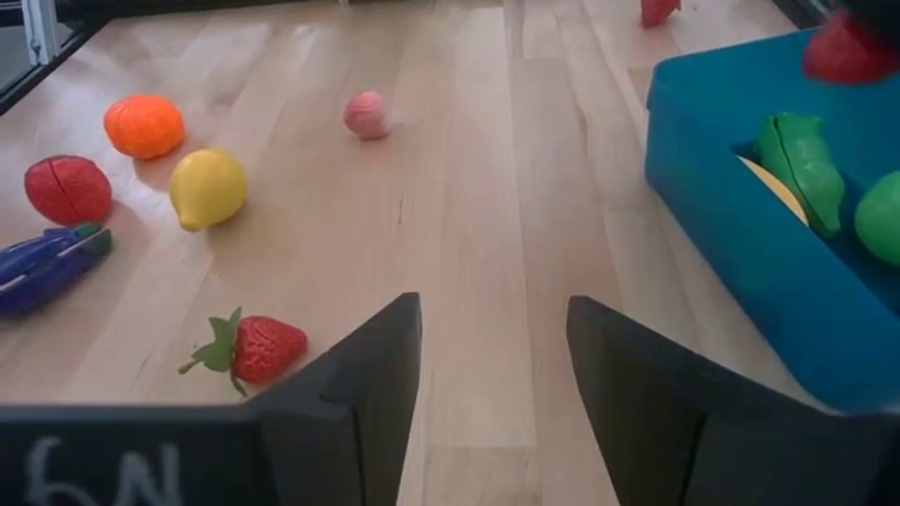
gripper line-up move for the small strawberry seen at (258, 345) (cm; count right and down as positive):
(-10, 6)
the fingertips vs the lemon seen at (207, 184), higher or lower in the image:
lower
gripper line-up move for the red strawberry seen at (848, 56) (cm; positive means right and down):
(15, -6)
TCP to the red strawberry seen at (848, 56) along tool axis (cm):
10
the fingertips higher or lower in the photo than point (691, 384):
higher
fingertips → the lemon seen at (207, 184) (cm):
24
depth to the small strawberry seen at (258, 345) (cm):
21
